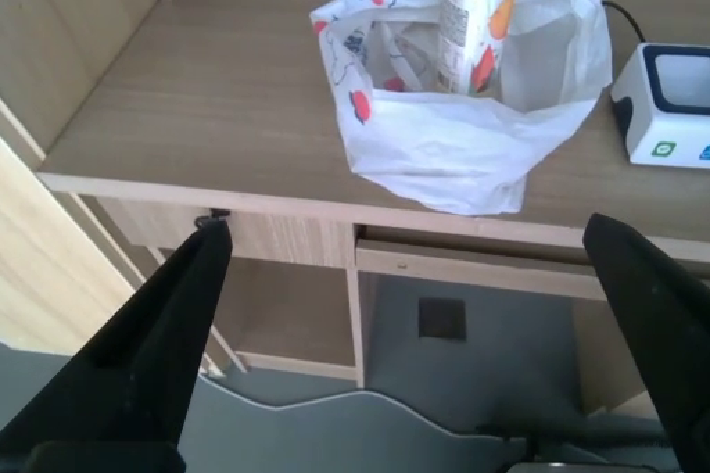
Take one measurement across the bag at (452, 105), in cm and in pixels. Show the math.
True size ~ 23.0 cm
Edge pixels: (334, 105), (594, 105)
Size in pixels = 594 - 334 = 260 px
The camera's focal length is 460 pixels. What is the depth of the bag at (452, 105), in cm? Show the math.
Distance = focal length * true size / size in pixels = 460 * 23.0 / 260 = 40.7 cm
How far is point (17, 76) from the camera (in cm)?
43.3
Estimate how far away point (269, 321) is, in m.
1.011
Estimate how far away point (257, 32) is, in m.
0.590
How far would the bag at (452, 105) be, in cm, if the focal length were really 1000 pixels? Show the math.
Distance = focal length * true size / size in pixels = 1000 * 23.0 / 260 = 88.5 cm
